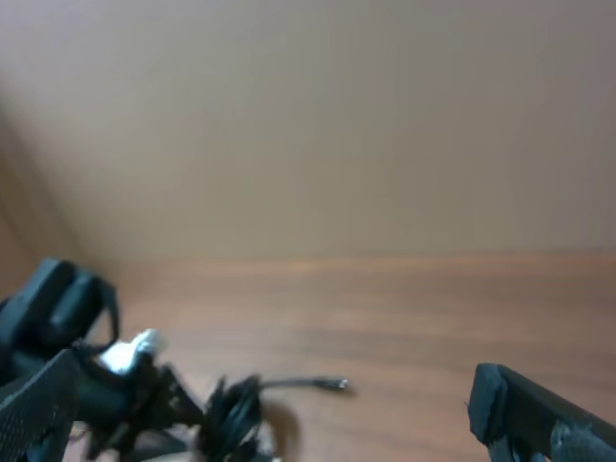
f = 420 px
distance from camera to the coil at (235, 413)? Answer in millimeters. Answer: 431 mm
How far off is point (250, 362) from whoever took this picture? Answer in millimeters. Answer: 574 mm
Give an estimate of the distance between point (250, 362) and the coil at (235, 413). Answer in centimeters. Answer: 14.4 cm
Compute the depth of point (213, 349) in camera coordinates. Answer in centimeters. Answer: 62.2 cm
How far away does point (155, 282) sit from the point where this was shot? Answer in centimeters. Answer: 86.6 cm
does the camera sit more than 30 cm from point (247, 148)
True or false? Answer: true
